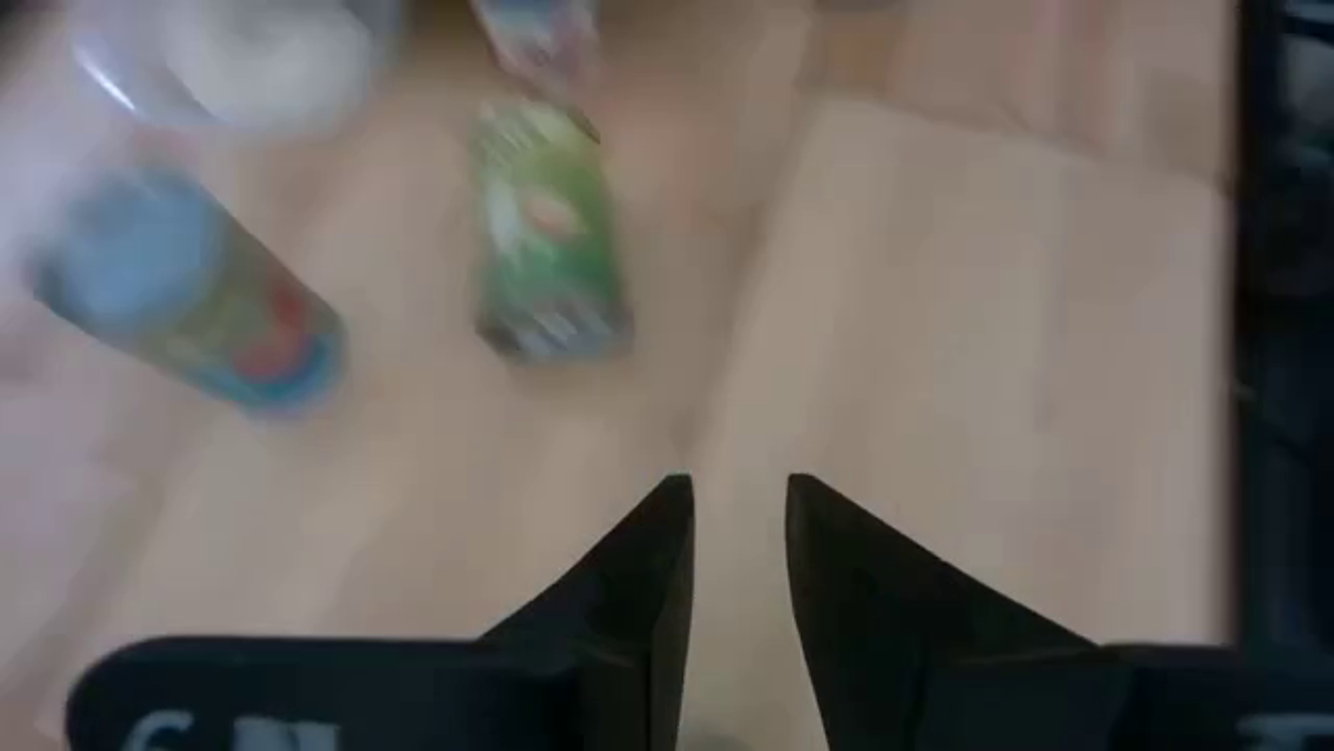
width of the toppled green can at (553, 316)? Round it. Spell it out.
Six centimetres
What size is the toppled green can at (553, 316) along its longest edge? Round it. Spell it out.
Twelve centimetres
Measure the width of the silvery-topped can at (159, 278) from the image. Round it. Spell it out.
Six centimetres
